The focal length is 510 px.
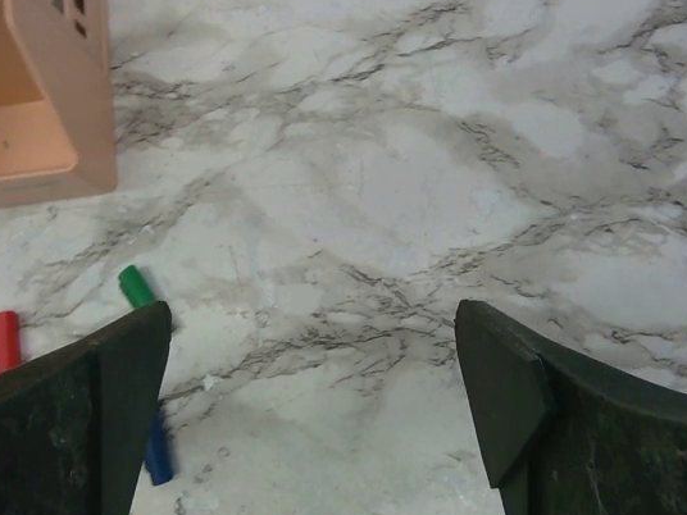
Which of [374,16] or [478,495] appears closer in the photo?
[478,495]

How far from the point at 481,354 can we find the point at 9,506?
0.099 meters

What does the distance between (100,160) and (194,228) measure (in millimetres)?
61

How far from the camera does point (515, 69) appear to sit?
0.285 m

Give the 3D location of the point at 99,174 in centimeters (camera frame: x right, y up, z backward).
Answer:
(-13.0, 4.4, -26.5)

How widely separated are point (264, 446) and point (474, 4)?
0.899 ft

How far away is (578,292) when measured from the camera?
268 millimetres

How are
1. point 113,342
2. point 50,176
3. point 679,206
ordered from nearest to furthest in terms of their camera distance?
1. point 113,342
2. point 50,176
3. point 679,206

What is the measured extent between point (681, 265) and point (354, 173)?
0.594 feet

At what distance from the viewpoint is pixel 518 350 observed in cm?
10.2

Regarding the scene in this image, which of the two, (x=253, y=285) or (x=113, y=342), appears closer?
(x=113, y=342)

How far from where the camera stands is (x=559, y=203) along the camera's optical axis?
10.81 inches

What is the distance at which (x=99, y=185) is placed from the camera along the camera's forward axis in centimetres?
27.1

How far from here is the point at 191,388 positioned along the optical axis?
0.269 metres

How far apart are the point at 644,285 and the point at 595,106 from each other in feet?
0.332

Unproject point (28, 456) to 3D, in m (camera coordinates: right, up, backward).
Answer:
(-0.049, -0.031, -0.078)

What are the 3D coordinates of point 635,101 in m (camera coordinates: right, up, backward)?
(0.163, 0.087, -0.280)

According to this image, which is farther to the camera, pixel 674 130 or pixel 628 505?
pixel 674 130

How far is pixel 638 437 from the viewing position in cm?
6.3

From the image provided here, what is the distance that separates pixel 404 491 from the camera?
0.850ft

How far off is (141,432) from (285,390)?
0.482 feet

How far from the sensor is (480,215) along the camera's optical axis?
10.83 inches

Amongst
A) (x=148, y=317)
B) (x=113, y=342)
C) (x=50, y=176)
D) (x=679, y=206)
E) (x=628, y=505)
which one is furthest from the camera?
(x=679, y=206)
